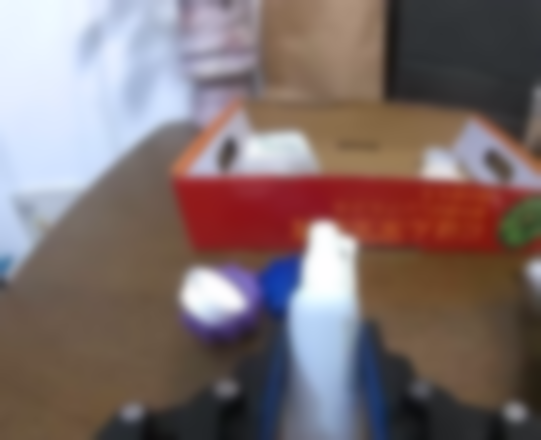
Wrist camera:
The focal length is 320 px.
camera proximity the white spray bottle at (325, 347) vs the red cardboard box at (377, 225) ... the white spray bottle
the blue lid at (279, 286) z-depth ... 0.197 m
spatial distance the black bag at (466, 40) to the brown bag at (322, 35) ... 0.223 m
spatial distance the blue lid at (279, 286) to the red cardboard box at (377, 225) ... 0.085 m
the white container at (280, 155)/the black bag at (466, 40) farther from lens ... the black bag
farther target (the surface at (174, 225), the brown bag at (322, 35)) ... the brown bag at (322, 35)
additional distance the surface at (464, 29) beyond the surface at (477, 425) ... 0.289 m
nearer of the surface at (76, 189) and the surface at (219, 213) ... the surface at (219, 213)
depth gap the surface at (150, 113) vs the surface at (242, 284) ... 0.425 m
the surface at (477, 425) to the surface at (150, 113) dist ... 0.711 m
